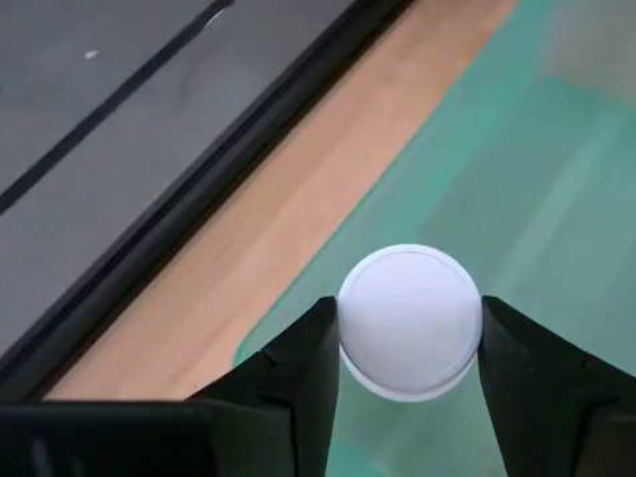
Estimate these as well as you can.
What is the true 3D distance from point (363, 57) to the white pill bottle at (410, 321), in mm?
approximately 231 mm
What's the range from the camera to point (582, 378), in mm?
approximately 60 mm
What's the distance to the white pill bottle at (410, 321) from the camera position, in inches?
approximately 3.8 in
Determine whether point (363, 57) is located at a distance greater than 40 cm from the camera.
no
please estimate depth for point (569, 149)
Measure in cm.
approximately 22.5 cm
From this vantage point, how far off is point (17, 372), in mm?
approximately 216 mm
